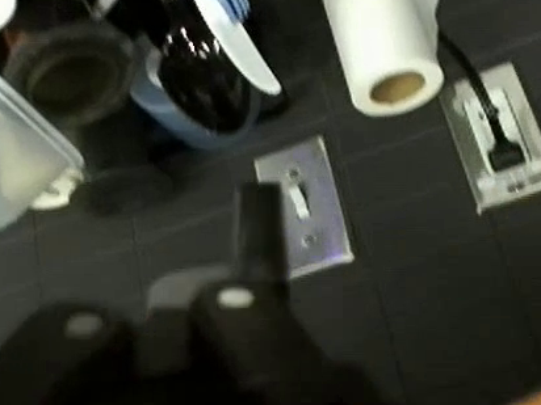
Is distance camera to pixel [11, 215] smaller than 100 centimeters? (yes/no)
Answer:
Yes
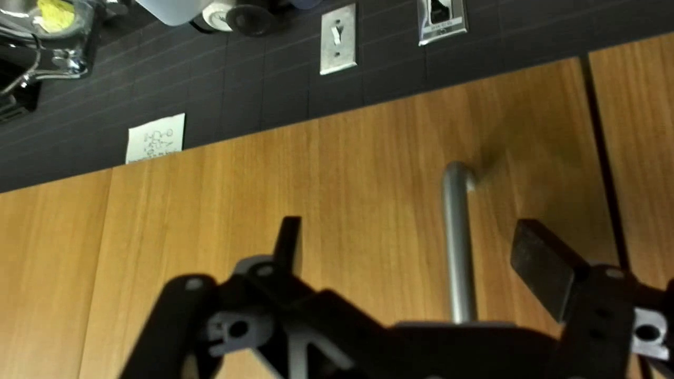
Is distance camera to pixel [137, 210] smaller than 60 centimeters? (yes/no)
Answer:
Yes
